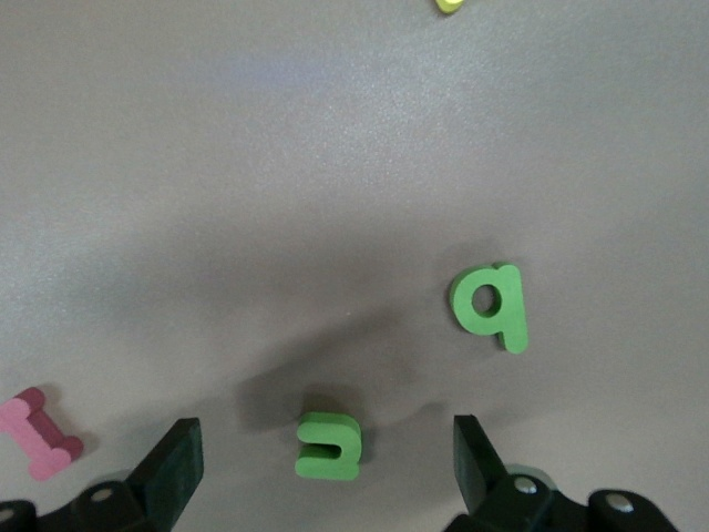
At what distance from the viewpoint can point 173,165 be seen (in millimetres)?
144

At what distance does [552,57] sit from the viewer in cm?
13.9

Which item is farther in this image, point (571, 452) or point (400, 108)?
point (571, 452)

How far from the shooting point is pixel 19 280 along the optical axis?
15.1 centimetres

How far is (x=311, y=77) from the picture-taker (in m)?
0.139

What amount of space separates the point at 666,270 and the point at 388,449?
4.79 inches

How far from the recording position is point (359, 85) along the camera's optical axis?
5.51 inches

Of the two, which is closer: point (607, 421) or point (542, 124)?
point (542, 124)

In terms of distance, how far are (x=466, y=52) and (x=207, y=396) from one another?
0.496 ft

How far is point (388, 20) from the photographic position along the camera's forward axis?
0.136 meters

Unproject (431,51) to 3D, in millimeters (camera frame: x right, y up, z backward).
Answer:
(24, 70, -138)

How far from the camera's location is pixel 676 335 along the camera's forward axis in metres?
0.158

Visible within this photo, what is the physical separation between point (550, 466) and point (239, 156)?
0.542 ft

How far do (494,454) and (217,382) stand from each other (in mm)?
99

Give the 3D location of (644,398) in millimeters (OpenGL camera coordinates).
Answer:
(110, -50, -163)

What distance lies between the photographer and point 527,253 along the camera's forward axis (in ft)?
0.496
